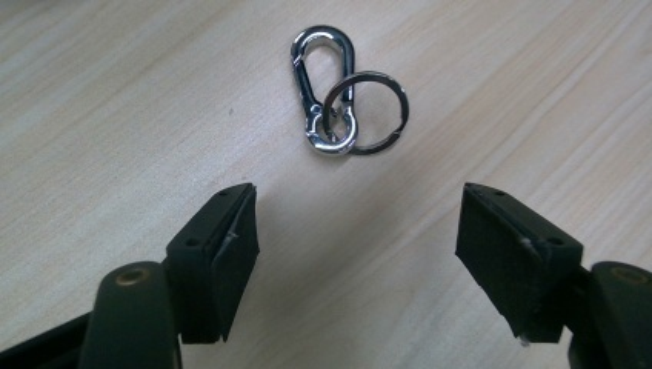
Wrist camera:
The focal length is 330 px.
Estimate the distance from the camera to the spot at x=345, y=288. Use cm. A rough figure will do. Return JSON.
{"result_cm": 12}
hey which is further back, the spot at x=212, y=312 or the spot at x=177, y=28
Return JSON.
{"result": "spot at x=177, y=28"}
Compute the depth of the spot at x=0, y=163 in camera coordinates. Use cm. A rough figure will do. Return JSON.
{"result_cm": 11}
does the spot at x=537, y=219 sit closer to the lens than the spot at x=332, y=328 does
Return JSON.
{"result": true}
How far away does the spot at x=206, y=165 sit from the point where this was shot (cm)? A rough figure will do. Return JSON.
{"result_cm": 12}
